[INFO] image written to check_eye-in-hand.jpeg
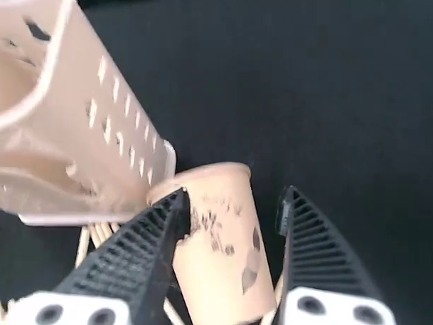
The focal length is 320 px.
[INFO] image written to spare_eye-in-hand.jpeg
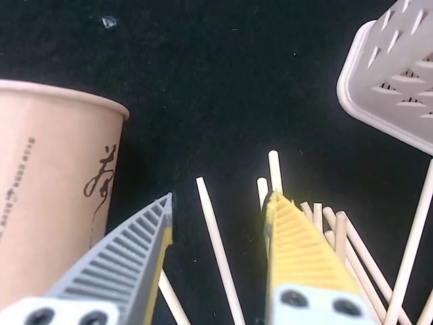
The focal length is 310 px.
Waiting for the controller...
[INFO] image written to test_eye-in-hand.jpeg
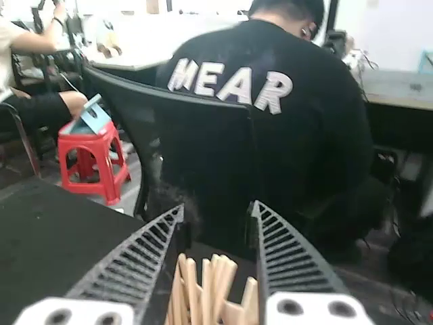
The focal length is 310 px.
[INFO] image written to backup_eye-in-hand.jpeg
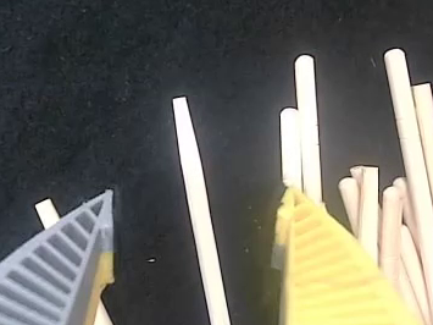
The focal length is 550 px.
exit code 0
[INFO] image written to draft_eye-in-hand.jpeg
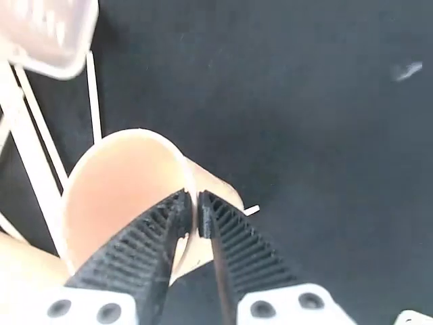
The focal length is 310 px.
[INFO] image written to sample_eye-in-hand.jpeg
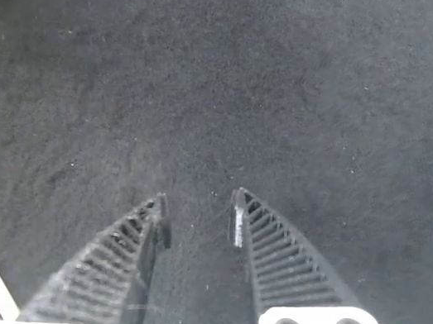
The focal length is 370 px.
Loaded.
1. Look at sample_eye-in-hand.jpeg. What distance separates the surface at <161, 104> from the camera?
It's about 17.8 centimetres away.
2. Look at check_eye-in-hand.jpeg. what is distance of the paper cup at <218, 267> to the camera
The depth is 17.3 centimetres.
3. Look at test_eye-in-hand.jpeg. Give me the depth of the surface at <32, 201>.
54.8 centimetres or so.
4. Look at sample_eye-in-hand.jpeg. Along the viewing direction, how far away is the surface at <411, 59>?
Close to 19.6 centimetres.
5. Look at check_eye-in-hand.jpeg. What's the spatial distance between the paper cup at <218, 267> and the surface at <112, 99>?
I get 10.5 centimetres.
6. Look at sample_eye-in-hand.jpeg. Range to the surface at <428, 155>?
I'd estimate 18.4 centimetres.
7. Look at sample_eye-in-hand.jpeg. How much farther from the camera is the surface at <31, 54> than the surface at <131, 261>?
The surface at <31, 54> is 7.9 centimetres farther back.
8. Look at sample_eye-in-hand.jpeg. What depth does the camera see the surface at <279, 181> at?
17.4 centimetres or so.
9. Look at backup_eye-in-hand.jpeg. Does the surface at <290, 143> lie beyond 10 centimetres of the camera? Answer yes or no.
Yes.
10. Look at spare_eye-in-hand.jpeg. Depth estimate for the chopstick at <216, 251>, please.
Around 17.7 centimetres.
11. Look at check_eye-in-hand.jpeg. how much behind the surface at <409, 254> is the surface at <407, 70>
Estimated 4.6 centimetres.
